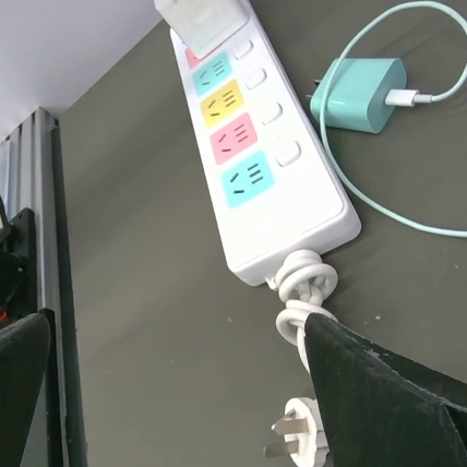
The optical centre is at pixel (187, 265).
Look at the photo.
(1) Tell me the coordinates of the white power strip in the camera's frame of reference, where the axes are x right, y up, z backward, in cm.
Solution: 5.6, 3.8, -25.7
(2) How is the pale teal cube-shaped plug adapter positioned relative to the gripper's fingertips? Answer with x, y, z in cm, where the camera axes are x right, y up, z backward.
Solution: 10.6, 11.7, -10.8
